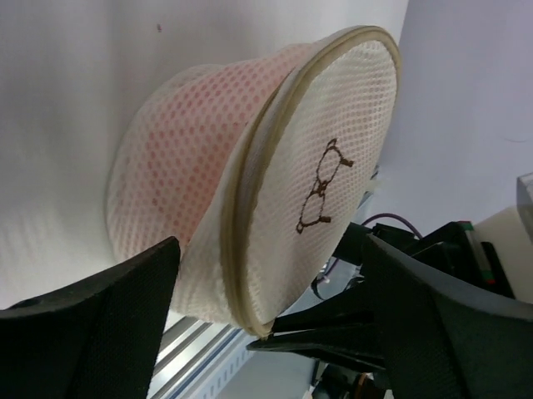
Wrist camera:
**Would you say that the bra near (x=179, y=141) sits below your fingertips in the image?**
No.

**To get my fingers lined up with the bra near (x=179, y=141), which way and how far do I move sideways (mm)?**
41 mm to the left.

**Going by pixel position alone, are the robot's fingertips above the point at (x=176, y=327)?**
Yes.

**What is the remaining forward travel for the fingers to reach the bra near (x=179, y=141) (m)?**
The bra near (x=179, y=141): 0.04 m.

